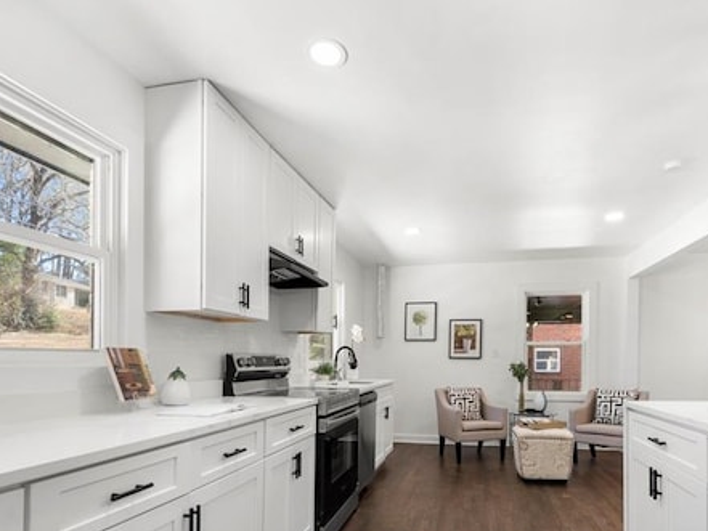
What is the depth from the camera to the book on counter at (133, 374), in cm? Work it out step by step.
Opposite edges: (122, 346), (139, 400)
True size across the view ≈ 24.3 cm
Size in the image = sqrt((139 - 122)^2 + (400 - 346)^2) = 57 px
Focal length ≈ 430 px
Depth = focal length * true size / size in the image = 430 * 24.3 / 57 = 183.3 cm
